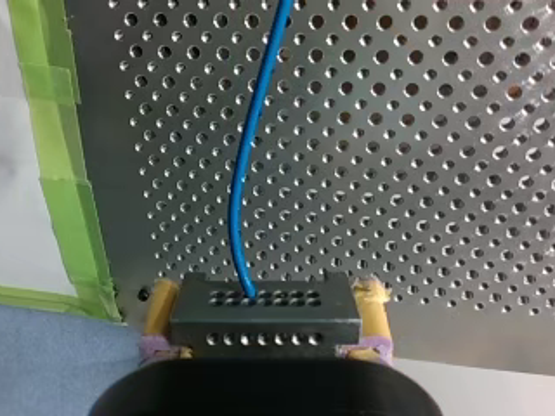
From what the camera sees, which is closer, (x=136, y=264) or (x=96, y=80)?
(x=96, y=80)

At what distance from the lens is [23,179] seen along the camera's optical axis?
420mm

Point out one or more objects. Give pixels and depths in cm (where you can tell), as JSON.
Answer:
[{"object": "black connector", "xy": [267, 319]}, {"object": "green tape", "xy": [68, 198], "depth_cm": 42.2}, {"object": "perforated table", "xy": [453, 130], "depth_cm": 34.2}, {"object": "blue cable", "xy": [243, 174]}]

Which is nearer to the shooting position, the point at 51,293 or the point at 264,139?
the point at 264,139

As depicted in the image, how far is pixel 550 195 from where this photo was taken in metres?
0.353

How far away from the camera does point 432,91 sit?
1.084 ft

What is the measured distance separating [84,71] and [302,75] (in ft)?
0.498

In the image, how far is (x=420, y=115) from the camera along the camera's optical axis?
34.0 centimetres

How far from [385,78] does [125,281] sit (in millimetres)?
280

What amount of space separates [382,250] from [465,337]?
0.348 ft

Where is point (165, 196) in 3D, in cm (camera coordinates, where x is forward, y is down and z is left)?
(40.5, -0.9, 8.7)

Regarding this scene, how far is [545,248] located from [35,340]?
0.483m

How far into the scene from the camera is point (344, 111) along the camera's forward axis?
0.347m

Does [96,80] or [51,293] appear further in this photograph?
[51,293]

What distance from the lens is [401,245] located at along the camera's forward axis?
0.393 metres

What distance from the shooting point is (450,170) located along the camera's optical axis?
14.01 inches

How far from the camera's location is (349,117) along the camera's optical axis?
352mm

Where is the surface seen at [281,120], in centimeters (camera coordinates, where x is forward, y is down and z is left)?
(35.7, -6.0, -0.3)
